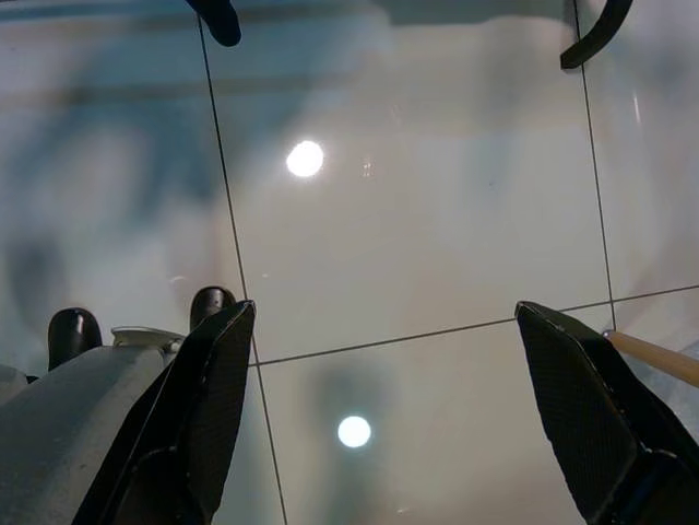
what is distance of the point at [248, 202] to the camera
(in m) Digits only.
0.641
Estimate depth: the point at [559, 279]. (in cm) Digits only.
70.8
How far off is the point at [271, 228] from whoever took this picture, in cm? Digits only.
64.6
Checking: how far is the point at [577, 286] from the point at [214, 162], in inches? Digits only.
23.3
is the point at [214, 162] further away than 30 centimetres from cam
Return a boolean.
true
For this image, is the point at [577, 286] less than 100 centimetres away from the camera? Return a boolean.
true
